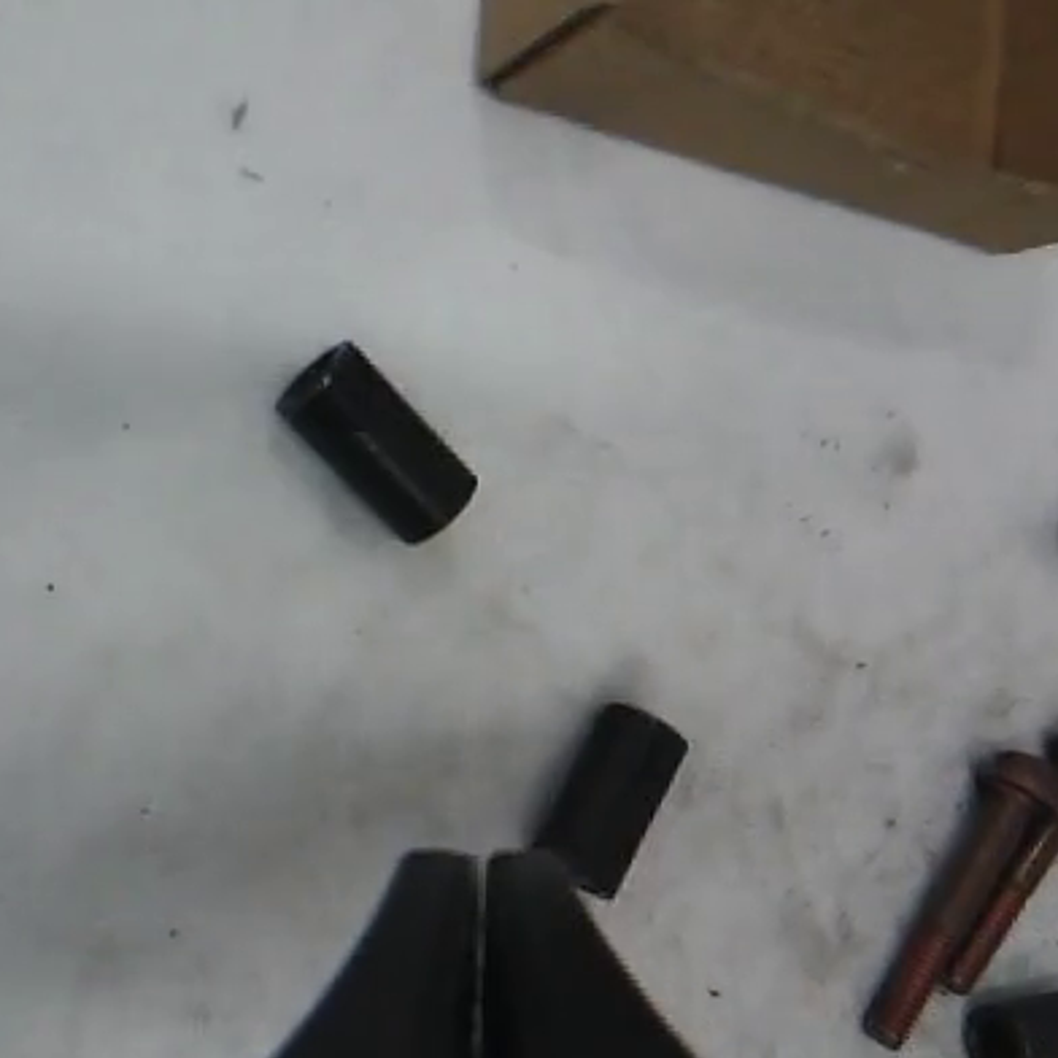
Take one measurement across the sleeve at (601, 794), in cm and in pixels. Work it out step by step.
Physical size ≈ 1.9 cm
Edges: (563, 775), (652, 820)
Apparent size = √((652 − 563)² + (820 − 775)²) = 100 px
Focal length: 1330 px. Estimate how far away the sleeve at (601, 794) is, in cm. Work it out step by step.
Depth = focal length × physical size / apparent size = 1330 × 1.9 / 100 = 25.3 cm
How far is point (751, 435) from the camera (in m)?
0.289
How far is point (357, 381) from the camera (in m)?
0.227
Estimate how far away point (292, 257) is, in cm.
23.7
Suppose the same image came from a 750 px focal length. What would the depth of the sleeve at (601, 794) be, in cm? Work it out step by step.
Depth = focal length × physical size / apparent size = 750 × 1.9 / 100 = 14.2 cm
